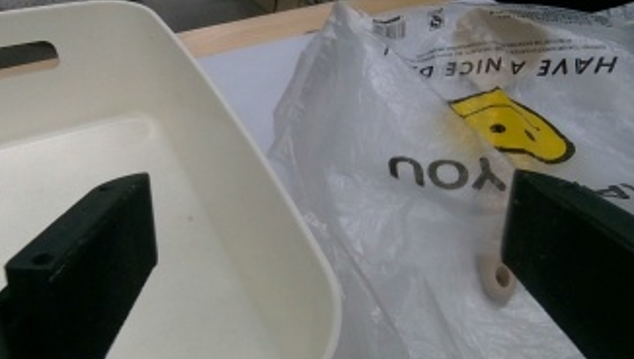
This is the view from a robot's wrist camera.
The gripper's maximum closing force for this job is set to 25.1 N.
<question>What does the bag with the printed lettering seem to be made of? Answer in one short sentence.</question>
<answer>It seems to be made of thin, translucent plastic.</answer>
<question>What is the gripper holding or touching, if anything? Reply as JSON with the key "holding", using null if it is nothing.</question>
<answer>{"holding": null}</answer>
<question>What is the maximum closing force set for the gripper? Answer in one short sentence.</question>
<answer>The maximum closing force is set to 25.1 N.</answer>
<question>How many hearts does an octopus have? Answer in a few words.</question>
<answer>Three hearts</answer>
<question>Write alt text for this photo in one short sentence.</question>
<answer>A robot gripper's view of a cream-coloured tray beside a printed plastic bag on a table.</answer>
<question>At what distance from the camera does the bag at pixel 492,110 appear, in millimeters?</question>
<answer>345 millimeters</answer>
